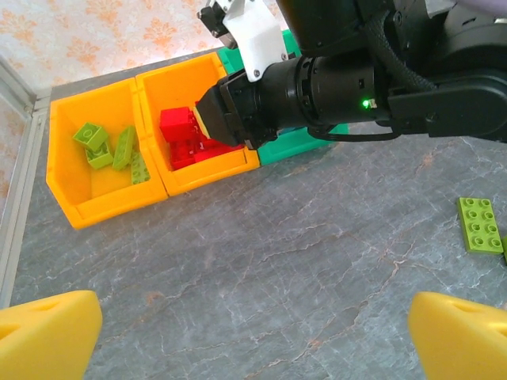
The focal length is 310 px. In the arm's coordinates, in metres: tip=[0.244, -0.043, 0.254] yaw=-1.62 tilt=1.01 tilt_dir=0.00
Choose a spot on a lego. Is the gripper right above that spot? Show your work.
Lego: at (479, 226)
Where the gripper would land: (276, 360)
Gap right in the image ~ 0.227 m
Gap up in the image ~ 0.126 m
Image right, in the arm's axes = (cos(yaw), sin(yaw)) = (cos(-1.62), sin(-1.62)) = (-0.049, -0.999)
Image up, in the arm's axes = (-sin(yaw), cos(yaw)) = (0.999, -0.049)
Move = gap right * image right + gap up * image up = 0.227 * (-0.049, -0.999) + 0.126 * (0.999, -0.049) = (0.115, -0.233) m
New position = tip + move = (0.244, -0.043) + (0.115, -0.233) = (0.359, -0.276) m
Distance to move = sqrt(0.115**2 + (-0.233)**2) = 0.260 m
Lined up (within 0.02 m)? 0.260 >= 0.02, so no
